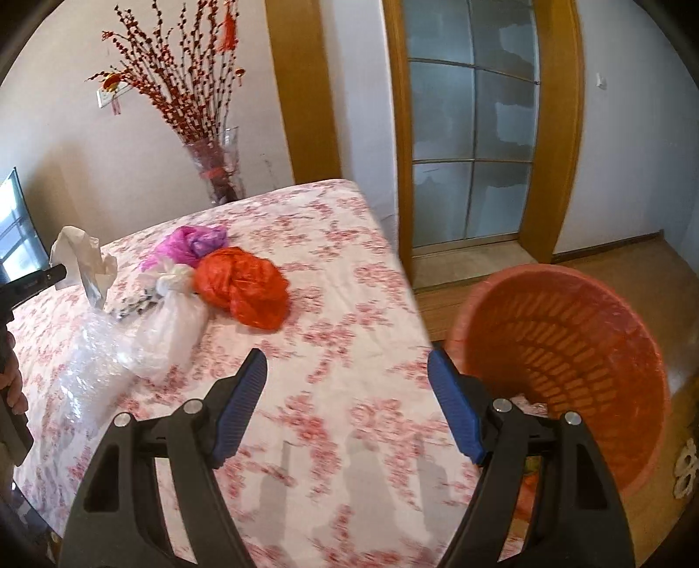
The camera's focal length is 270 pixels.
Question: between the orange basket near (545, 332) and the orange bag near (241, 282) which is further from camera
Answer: orange basket

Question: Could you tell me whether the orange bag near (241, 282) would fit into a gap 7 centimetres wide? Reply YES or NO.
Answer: YES

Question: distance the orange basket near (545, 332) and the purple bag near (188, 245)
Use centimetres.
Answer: 47.5

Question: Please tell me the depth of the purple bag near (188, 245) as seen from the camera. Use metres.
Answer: 0.276

